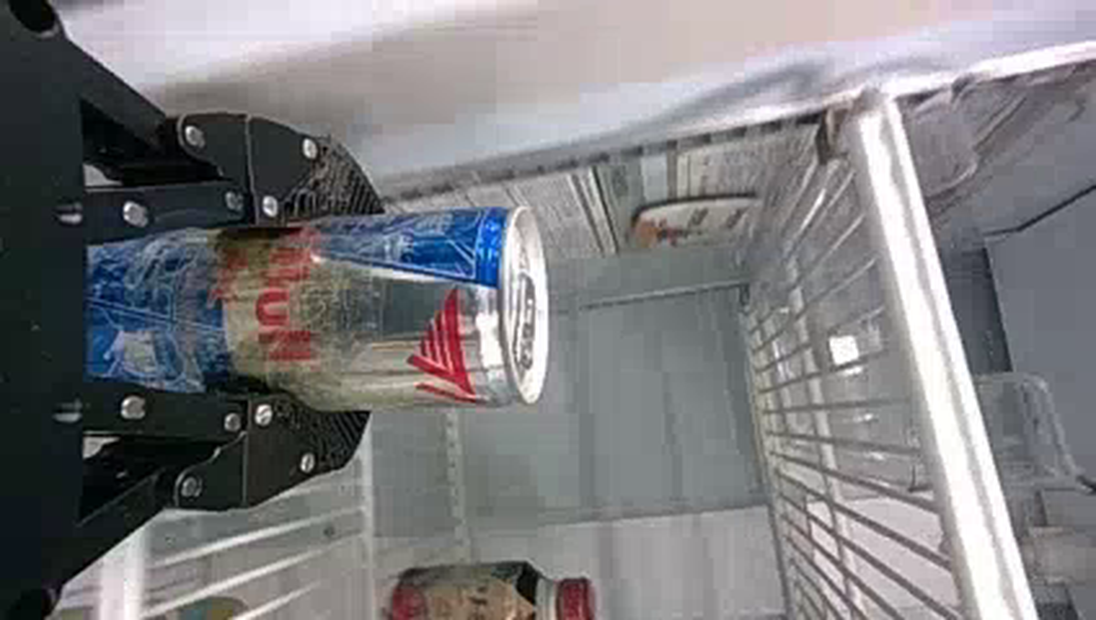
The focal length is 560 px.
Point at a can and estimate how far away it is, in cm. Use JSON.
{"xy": [370, 311], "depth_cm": 12.8}
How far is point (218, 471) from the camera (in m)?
0.114
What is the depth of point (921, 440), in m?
0.163
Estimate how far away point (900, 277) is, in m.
0.169
